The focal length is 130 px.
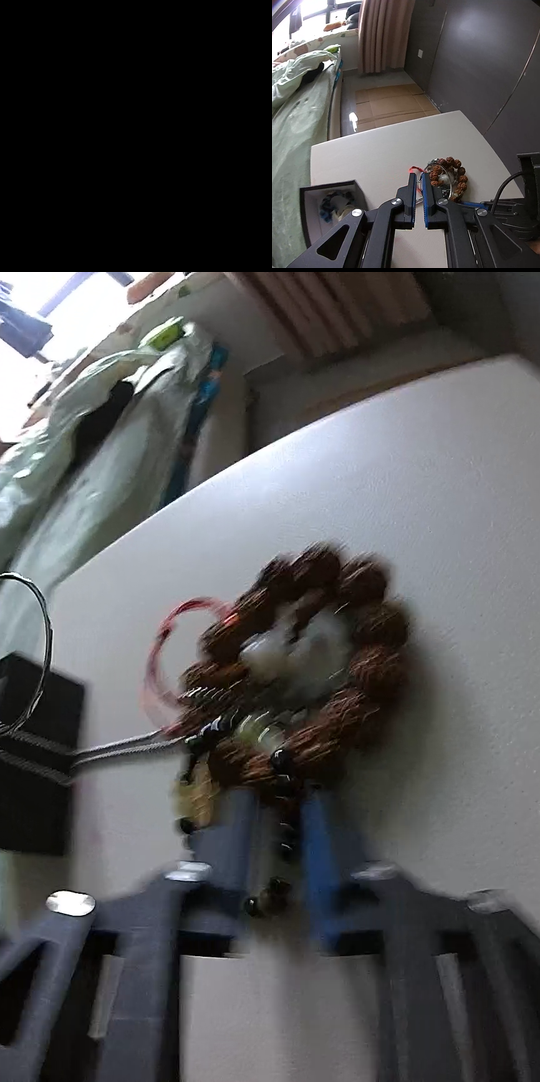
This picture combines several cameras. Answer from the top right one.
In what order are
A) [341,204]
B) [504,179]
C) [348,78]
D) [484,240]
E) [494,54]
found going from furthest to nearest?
[348,78] → [494,54] → [504,179] → [341,204] → [484,240]

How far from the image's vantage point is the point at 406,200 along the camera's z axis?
0.241ft

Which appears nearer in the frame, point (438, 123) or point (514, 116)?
point (438, 123)

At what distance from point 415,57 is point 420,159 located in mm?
1349

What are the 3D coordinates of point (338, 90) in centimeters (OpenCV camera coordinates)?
(-52.6, -34.1, 84.4)

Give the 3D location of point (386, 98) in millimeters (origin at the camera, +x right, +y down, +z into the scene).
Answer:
(-183, -330, 1145)

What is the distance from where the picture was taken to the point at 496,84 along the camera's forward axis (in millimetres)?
504

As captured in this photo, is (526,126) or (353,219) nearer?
(353,219)

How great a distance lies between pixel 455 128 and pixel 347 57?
1.560 meters

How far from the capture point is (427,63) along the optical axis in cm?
107.3

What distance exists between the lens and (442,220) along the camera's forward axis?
5.8 cm

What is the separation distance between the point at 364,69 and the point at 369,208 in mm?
1554

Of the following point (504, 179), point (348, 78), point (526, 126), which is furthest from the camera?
point (348, 78)

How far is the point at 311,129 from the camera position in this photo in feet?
0.969

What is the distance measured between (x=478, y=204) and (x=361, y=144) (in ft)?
0.827

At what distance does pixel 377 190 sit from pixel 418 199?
0.073 meters

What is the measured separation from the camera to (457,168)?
236mm

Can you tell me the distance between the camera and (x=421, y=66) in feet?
3.892

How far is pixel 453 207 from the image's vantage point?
65mm

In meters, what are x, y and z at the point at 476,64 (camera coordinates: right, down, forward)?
(0.402, -0.422, 0.588)

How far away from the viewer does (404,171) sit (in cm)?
23.5

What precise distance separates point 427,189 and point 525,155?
0.121 metres

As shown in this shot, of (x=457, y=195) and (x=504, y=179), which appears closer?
(x=457, y=195)
